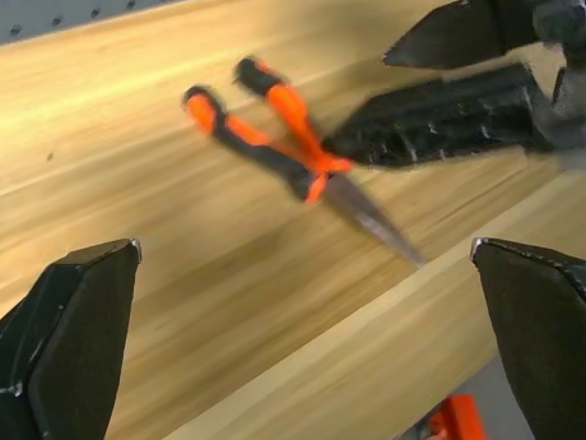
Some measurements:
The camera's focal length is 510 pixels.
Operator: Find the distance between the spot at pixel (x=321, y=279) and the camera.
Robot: 25.3 centimeters
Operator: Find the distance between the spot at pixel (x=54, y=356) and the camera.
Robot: 6.4 centimeters
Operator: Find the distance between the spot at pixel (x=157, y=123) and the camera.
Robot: 27.3 centimeters
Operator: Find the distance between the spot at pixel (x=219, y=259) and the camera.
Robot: 24.2 centimeters
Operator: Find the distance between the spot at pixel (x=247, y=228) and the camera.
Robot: 25.4 centimeters
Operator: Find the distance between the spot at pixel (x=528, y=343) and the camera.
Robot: 8.9 centimeters
